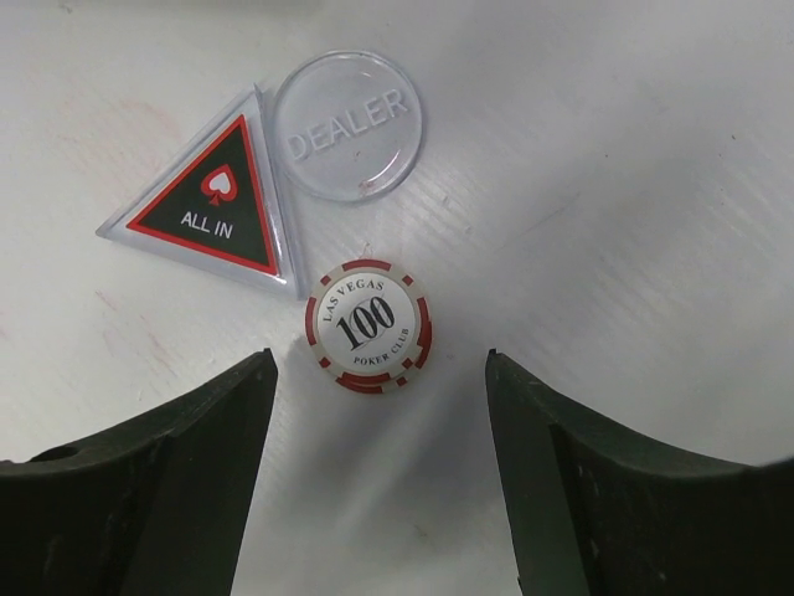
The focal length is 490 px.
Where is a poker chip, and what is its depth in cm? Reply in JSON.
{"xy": [367, 311], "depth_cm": 16.1}
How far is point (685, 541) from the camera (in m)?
0.05
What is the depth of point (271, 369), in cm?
14.7
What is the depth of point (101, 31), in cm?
16.6
